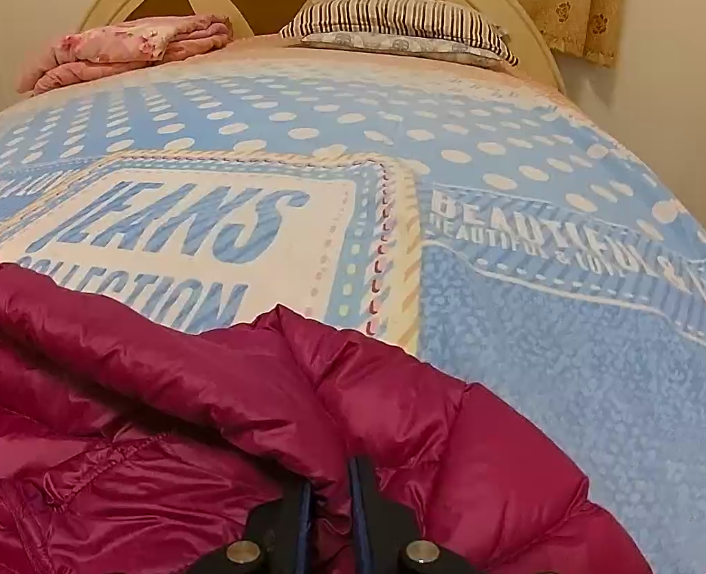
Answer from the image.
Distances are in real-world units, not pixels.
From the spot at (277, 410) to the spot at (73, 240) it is 8.4 in.
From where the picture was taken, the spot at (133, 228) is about 9.3 in away.
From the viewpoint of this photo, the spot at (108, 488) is 3.7 in away.
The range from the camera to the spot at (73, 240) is 8.9 in.
